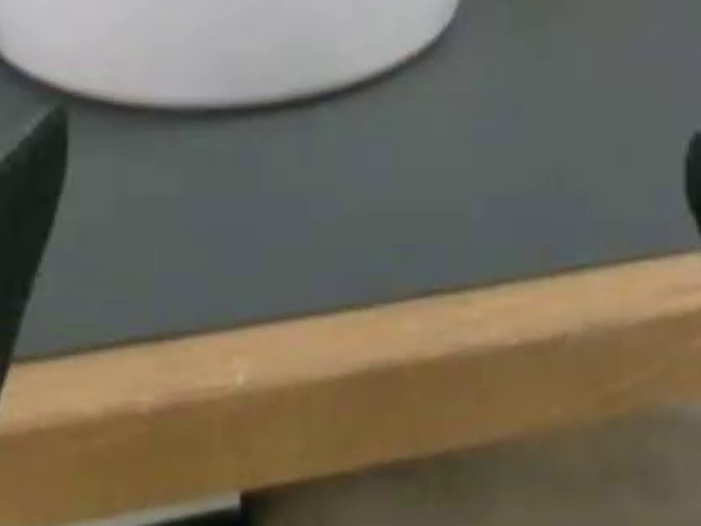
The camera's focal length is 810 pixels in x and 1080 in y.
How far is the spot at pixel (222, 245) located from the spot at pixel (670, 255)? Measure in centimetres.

around 11.5 cm

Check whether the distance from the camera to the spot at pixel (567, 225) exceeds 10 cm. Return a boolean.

true

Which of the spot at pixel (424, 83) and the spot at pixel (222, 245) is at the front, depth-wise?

the spot at pixel (222, 245)

